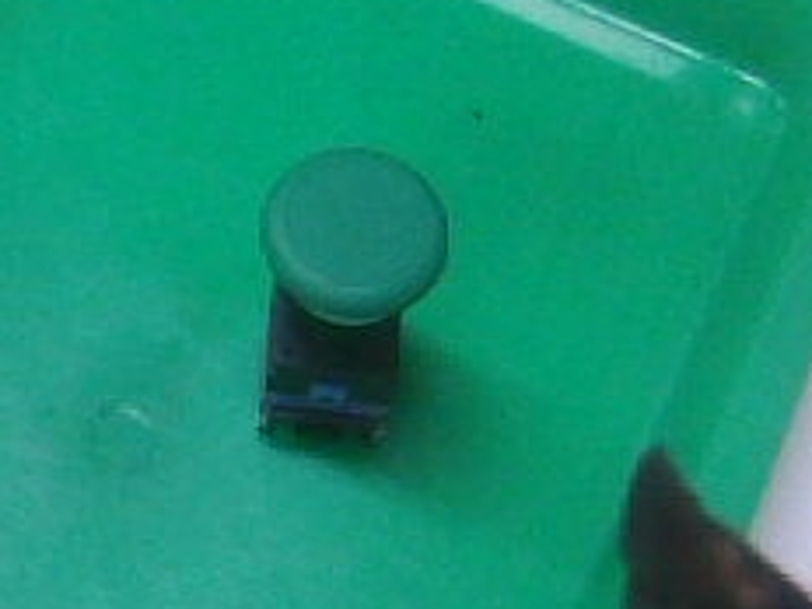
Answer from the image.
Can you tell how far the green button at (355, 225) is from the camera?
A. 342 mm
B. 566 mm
A
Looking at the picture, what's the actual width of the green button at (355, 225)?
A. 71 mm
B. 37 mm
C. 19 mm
B
